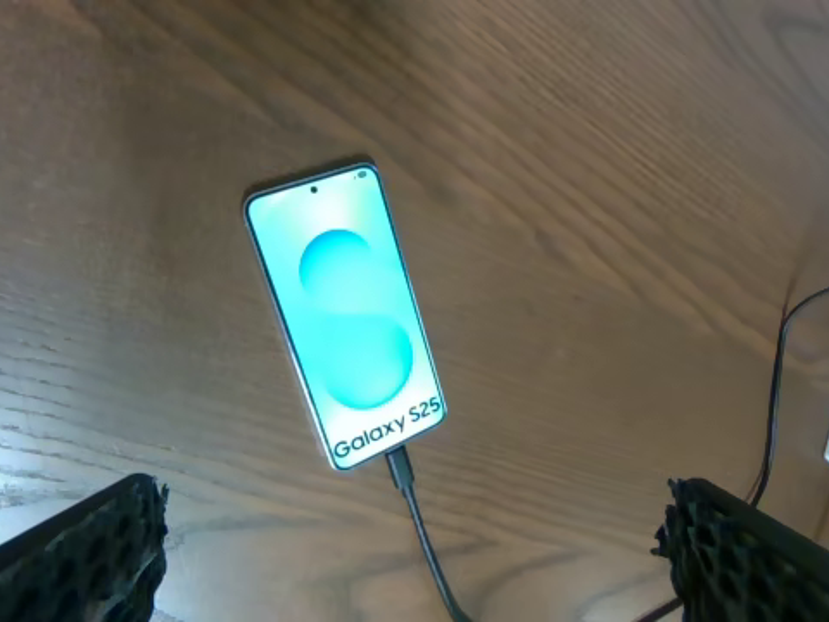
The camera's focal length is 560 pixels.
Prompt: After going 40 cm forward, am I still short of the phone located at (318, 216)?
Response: No

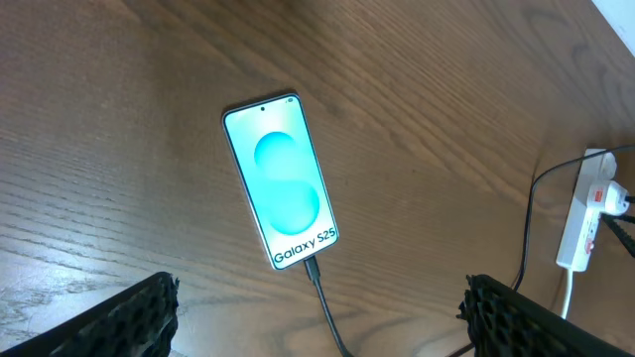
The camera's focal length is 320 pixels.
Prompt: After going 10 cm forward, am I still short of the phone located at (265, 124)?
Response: Yes

